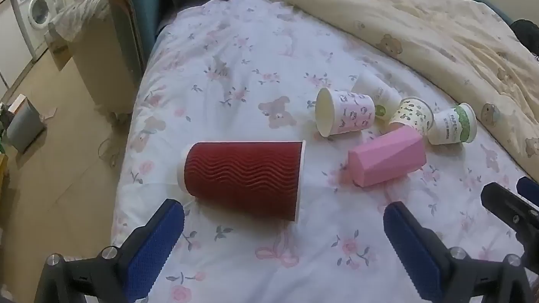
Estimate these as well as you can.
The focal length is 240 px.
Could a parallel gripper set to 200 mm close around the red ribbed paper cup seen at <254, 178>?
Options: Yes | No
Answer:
Yes
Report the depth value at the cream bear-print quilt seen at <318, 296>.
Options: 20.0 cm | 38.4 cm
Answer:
20.0 cm
